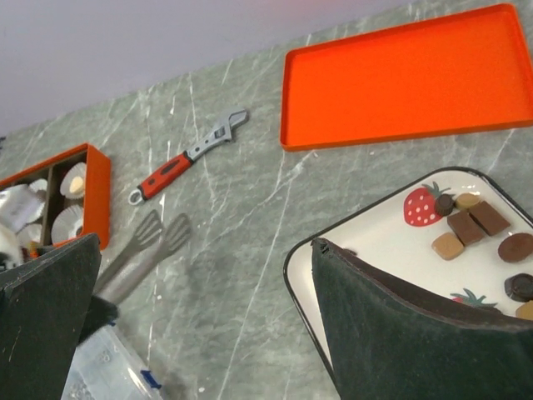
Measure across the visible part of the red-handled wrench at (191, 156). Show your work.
Physical span ≈ 24.9 cm
Endpoints: (135, 204), (246, 112)
Span in the image = √((246 − 135)² + (204 − 112)²) = 144 px
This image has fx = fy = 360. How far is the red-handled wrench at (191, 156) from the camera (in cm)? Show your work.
Depth = focal length × physical span / span in the image = 360 × 24.9 / 144 = 62.2 cm
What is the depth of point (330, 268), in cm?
12.3
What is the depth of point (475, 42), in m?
0.509
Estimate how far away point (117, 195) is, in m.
0.668
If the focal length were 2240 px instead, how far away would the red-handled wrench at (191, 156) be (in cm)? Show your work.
Depth = focal length × physical span / span in the image = 2240 × 24.9 / 144 = 387.3 cm
